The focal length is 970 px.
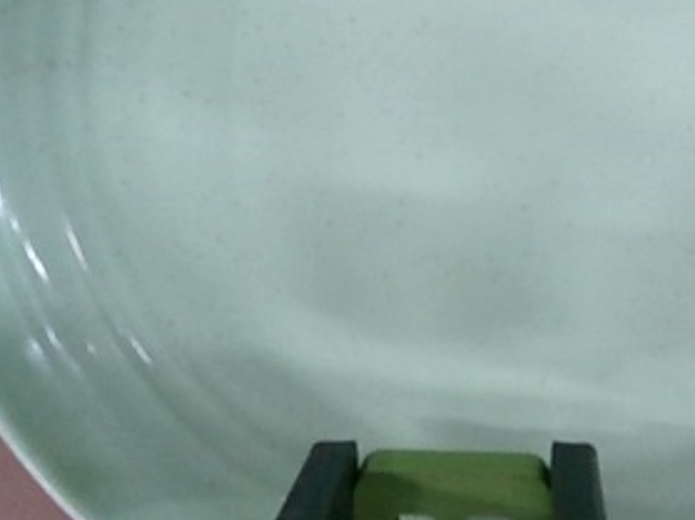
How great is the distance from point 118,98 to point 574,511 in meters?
0.10

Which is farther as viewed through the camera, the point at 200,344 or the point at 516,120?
the point at 200,344

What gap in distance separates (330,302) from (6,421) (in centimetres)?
5.5

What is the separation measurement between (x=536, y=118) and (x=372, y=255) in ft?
0.12

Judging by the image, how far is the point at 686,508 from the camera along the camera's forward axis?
172 millimetres

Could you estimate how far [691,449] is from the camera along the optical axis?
0.17 m

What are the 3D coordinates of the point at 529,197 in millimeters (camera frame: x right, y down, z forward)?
(31, -10, 160)

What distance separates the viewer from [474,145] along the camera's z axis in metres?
0.16

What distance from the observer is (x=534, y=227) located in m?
0.16

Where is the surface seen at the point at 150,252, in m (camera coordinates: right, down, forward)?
(-0.033, -0.002, 0.175)

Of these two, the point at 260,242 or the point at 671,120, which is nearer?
the point at 671,120

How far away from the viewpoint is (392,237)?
0.17 meters

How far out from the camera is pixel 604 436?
173mm

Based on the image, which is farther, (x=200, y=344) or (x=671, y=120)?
(x=200, y=344)

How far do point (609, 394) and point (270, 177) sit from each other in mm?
71

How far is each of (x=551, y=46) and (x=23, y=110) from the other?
0.279 feet

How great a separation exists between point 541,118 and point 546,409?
2.12 inches

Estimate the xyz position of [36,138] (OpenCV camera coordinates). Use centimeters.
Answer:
(-5.0, -2.0, 16.5)

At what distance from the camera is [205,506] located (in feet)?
0.60

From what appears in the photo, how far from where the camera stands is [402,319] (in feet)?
0.57

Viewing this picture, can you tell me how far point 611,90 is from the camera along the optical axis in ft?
0.49
